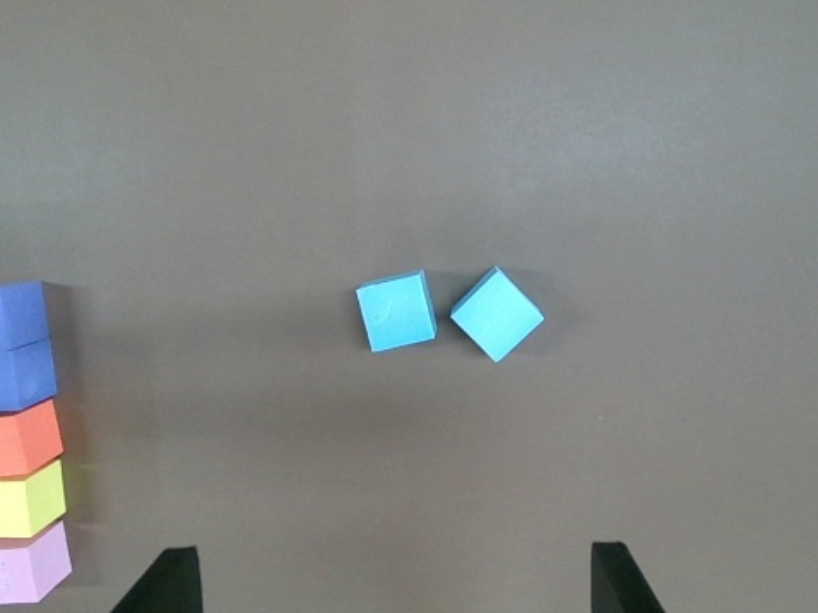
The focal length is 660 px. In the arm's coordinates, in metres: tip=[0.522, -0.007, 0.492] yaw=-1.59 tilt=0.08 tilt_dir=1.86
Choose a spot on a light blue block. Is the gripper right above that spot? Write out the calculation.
Light blue block: at (495, 312)
Spot straight below the gripper: (463, 310)
Error right in the image ≈ 0.029 m
Error up in the image ≈ -0.001 m
Image right, in the arm's axes = (cos(yaw), sin(yaw)) = (cos(-1.59), sin(-1.59)) = (-0.019, -1.000)
Image up, in the arm's axes = (-sin(yaw), cos(yaw)) = (1.000, -0.019)
Move = error right · image right + error up · image up = 0.029 · (-0.019, -1.000) + (-0.001) · (1.000, -0.019) = (-0.002, -0.029) m
Goal = tip + move = (0.522, -0.007) + (-0.002, -0.029) = (0.520, -0.036) m
Length of the move = √((-0.002)² + (-0.029)²) = 0.029 m
Lined up (within 0.02 m)? 0.029 ≥ 0.02, so no
